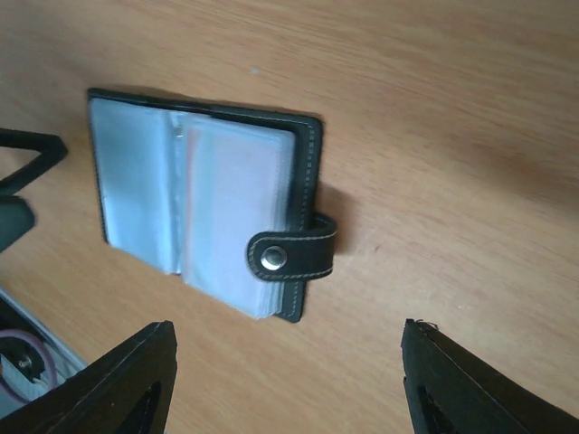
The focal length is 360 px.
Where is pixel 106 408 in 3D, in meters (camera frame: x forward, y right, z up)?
(0.065, -0.033, -0.036)

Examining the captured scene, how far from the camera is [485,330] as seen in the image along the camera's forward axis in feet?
0.463

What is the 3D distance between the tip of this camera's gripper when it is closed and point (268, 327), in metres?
0.109

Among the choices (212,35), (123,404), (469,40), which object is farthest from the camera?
(212,35)

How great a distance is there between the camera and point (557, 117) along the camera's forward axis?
0.111 m

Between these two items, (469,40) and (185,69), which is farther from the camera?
(185,69)

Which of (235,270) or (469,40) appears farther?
(235,270)

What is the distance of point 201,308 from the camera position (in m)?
0.224

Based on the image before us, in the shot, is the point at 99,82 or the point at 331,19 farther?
the point at 99,82

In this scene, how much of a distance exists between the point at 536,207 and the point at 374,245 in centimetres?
6.1

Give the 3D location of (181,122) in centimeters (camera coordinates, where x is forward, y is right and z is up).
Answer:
(17.8, -5.3, 4.6)

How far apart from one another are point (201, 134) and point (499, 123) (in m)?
0.125

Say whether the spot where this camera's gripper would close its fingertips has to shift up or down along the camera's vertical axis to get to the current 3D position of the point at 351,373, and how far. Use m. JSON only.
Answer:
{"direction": "down", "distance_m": 0.048}

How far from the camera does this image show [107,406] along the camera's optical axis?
0.215ft

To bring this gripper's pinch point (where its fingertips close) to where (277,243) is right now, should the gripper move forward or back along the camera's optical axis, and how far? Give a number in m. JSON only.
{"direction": "forward", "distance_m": 0.047}

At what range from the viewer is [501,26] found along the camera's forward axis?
0.112 m

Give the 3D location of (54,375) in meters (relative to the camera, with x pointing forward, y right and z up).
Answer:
(0.363, -0.240, -0.167)

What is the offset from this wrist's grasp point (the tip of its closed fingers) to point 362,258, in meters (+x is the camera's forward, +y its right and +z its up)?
(0.064, 0.033, 0.014)

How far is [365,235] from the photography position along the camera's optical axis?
0.155 metres

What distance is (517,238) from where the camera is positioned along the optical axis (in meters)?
0.127

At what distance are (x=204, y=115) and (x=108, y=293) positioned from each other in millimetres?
178

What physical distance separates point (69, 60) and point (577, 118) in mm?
260

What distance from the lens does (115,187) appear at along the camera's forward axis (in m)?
0.217

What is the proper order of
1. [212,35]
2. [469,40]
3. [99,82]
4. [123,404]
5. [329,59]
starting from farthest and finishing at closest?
[99,82] > [212,35] > [329,59] > [469,40] > [123,404]

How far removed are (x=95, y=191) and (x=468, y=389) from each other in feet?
0.815

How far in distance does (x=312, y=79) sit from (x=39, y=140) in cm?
19.6

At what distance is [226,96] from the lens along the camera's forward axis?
0.557 ft
